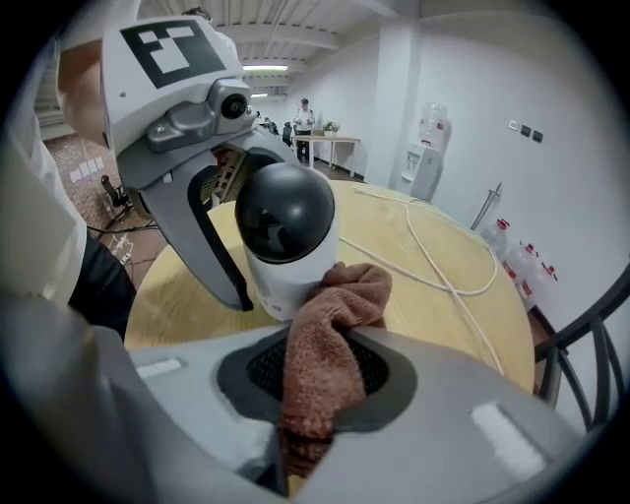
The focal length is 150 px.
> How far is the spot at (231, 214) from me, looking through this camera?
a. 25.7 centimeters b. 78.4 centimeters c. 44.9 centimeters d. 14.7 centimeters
a.
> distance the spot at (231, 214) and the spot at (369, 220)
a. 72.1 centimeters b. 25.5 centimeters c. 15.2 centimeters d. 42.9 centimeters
b.
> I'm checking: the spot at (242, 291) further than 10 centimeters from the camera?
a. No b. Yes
a.
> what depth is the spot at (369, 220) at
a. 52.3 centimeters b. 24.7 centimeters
b.
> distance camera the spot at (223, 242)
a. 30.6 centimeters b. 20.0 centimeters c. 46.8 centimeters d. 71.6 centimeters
b.
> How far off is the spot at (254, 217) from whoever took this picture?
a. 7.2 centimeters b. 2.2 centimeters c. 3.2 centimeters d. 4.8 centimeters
a.
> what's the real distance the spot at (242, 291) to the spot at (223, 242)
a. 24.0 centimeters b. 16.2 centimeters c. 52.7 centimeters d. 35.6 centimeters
b.
